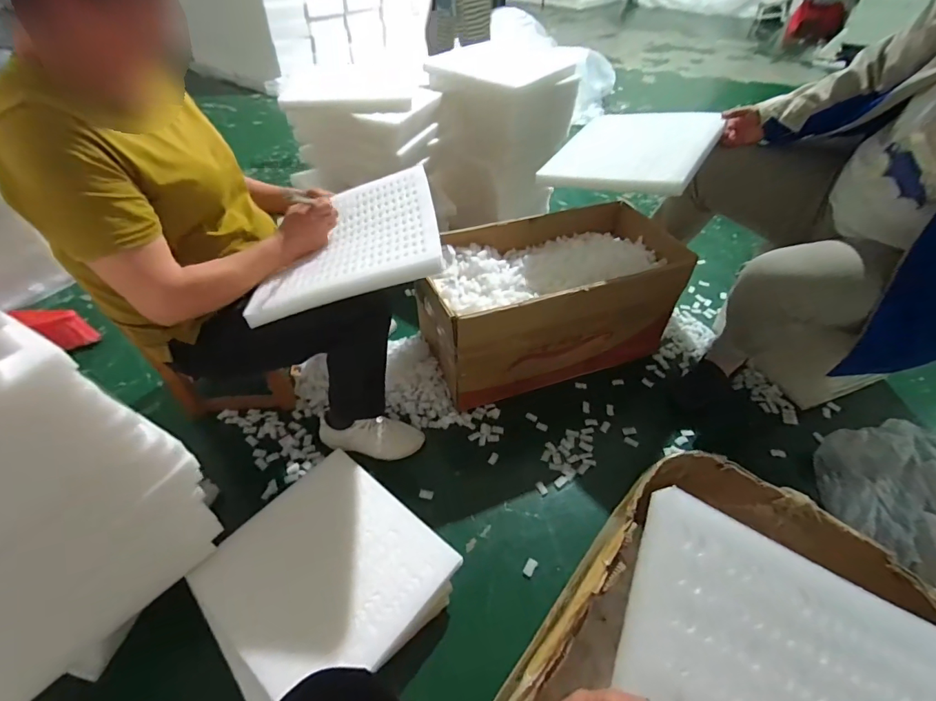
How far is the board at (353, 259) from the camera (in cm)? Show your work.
Endpoints: (243, 311), (443, 252)
True size ≈ 38.4 cm
Apparent size = √((443 − 243)² + (311 − 252)²) = 209 px
Focal length ≈ 450 px
Depth = focal length × true size ÷ apparent size = 450 × 38.4 ÷ 209 = 82.7 cm
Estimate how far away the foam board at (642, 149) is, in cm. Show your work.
Endpoints: (536, 179), (724, 121)
True size ≈ 48.3 cm
Apparent size = √((724 − 536)² + (179 − 121)²) = 197 px
Depth = focal length × true size ÷ apparent size = 450 × 48.3 ÷ 197 = 110.3 cm
